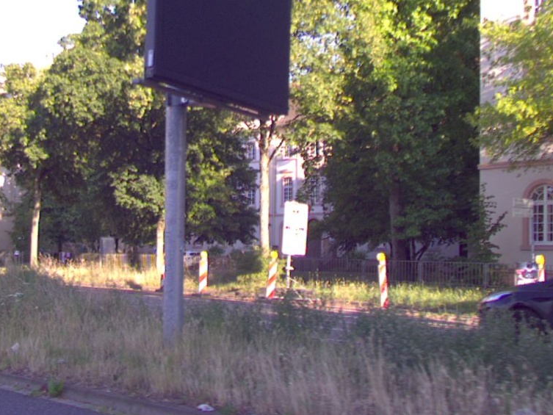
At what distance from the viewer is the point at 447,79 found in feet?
117

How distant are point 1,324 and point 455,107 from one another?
27.6 m

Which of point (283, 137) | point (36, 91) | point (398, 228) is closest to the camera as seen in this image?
point (283, 137)

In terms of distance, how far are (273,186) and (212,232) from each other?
3194cm

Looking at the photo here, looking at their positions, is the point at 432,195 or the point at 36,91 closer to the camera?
the point at 432,195

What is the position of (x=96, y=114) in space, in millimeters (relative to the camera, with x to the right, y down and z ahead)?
(-6471, -3246, 25771)

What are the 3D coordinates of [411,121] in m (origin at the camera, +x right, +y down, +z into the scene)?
(5.11, -3.22, 29.33)

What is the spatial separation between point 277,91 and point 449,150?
1166 inches

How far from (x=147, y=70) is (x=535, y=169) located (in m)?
23.1

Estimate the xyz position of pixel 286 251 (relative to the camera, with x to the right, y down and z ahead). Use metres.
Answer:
(0.25, 1.36, 23.47)

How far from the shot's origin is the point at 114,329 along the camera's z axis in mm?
8273

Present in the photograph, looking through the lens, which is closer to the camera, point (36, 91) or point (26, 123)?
point (26, 123)

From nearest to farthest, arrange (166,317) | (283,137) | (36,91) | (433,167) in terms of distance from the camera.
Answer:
1. (166,317)
2. (283,137)
3. (36,91)
4. (433,167)

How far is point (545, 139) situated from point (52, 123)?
18935 mm

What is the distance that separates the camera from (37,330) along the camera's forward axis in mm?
7968

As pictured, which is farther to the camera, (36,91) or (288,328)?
(36,91)

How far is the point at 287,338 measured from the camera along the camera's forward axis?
828cm

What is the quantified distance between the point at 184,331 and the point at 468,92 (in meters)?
30.3

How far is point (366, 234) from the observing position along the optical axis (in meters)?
38.2

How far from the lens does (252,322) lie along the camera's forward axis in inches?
338

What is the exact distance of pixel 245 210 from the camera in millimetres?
40382

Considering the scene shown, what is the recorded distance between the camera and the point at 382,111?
29.9 m

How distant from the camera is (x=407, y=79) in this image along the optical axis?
2969cm
